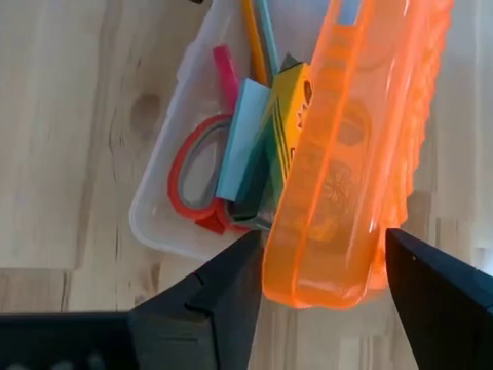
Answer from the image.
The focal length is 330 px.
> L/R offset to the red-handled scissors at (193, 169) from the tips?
left: 0.08 m
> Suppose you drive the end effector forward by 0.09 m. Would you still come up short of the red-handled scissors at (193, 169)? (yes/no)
yes
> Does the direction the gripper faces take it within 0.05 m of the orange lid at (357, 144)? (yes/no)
yes
